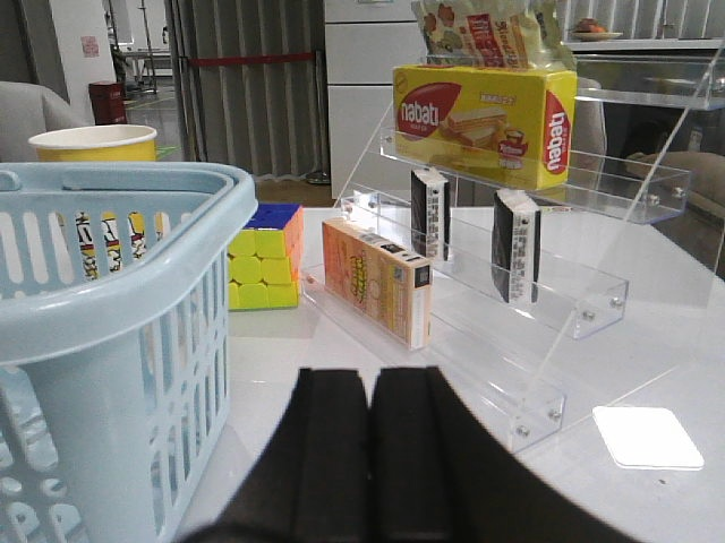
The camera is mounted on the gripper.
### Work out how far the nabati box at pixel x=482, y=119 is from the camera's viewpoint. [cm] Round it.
48

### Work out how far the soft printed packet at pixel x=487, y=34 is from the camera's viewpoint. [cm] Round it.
50

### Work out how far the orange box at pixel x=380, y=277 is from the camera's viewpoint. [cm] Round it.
51

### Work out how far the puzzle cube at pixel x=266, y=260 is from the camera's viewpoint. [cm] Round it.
56

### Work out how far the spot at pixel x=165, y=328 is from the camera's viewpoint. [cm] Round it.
27

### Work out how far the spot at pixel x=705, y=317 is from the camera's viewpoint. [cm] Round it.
56

